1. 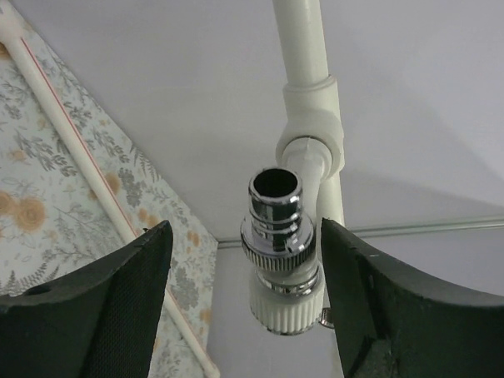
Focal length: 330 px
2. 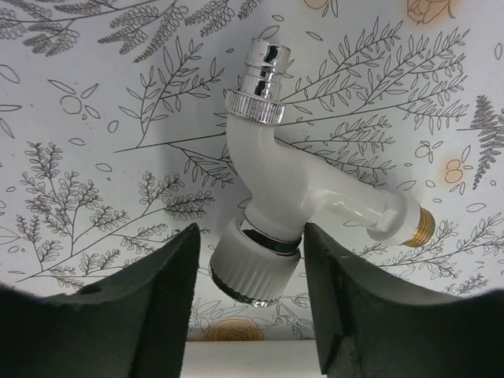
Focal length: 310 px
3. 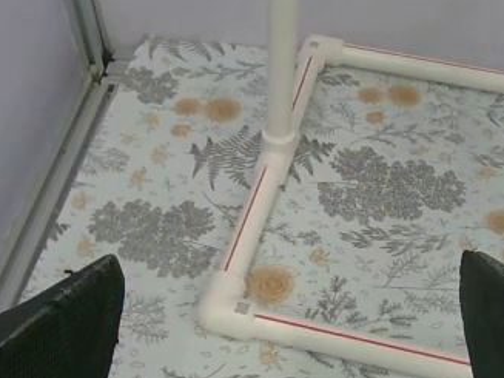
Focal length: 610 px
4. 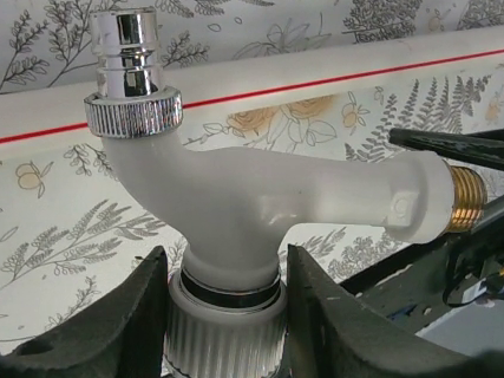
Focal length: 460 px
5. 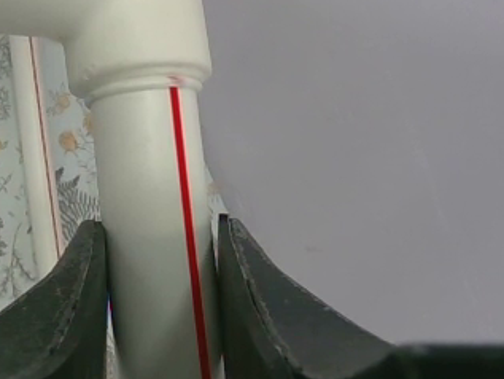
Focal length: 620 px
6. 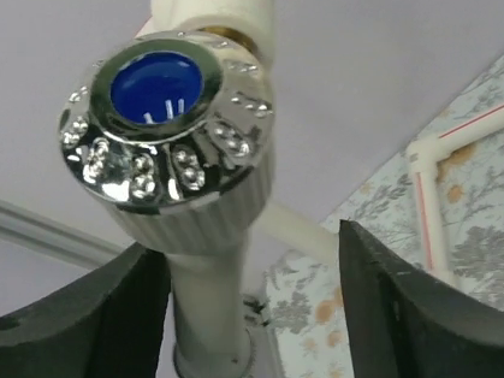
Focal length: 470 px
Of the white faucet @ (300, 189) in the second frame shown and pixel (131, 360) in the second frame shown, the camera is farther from the white faucet @ (300, 189) in the second frame shown.
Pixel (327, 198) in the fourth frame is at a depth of 0.122 meters.
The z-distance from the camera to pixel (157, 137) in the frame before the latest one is 0.130 meters.
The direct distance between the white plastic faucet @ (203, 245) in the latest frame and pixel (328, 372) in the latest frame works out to 0.515 meters.
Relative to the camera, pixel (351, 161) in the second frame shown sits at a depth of 0.147 meters.
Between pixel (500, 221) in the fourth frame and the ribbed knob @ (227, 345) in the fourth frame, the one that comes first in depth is the ribbed knob @ (227, 345) in the fourth frame.
